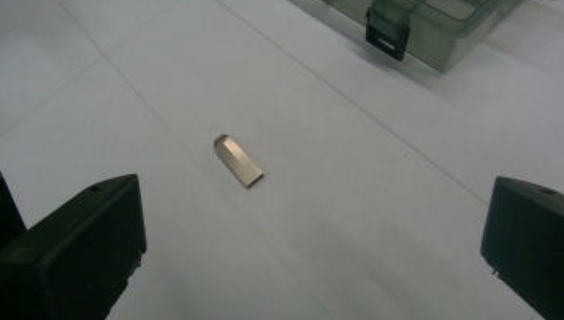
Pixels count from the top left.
Measured from the camera, point x=526, y=11 is 21 cm away.
The camera depth at point x=233, y=18 is 26 cm.
distance from point x=373, y=45 to the small metal USB stick seen at x=236, y=160 is roughly 11 cm
The photo places point x=281, y=106 at a depth of 21 cm.
Depth-wise, point x=373, y=45 exceeds point x=483, y=287 by 6 cm.
